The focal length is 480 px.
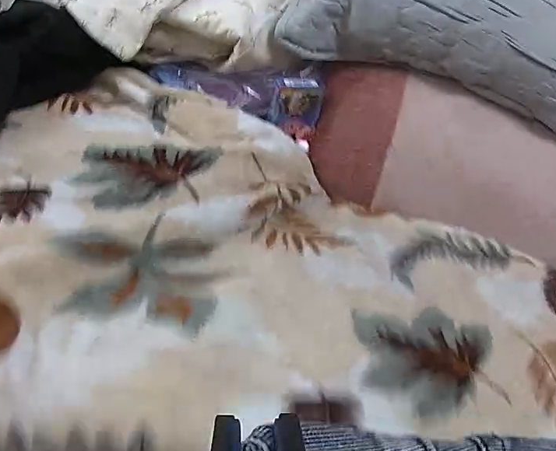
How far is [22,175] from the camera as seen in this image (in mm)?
448

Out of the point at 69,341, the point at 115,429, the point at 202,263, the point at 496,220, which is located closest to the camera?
the point at 115,429

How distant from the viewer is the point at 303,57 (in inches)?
22.58

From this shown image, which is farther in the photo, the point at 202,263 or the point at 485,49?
the point at 485,49

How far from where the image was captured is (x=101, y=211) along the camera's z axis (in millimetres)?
417

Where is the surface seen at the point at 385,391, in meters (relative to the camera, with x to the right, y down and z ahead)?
(0.084, 0.126, 0.345)

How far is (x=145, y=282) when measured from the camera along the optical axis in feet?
1.190

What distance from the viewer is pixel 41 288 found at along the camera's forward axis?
32.3cm

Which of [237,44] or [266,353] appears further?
[237,44]

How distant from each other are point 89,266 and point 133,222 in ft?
0.221

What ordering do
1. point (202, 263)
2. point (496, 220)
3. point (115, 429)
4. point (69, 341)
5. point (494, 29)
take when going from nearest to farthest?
point (115, 429) → point (69, 341) → point (202, 263) → point (494, 29) → point (496, 220)

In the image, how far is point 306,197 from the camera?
565mm

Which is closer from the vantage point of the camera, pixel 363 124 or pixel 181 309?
pixel 181 309

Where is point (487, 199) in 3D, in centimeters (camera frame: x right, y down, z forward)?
(27.4, -4.2, 58.6)

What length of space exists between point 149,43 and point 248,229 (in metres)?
0.289

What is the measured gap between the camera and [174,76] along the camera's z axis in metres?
0.587

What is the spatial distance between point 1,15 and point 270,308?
51.8cm

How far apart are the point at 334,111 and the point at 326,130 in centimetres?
2.7

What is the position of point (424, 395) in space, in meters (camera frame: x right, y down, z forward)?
(0.119, 0.132, 0.352)

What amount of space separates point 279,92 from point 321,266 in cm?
24.2

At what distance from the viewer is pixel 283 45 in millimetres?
559

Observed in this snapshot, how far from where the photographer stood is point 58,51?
53.7 centimetres

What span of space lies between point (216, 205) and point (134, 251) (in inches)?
3.90
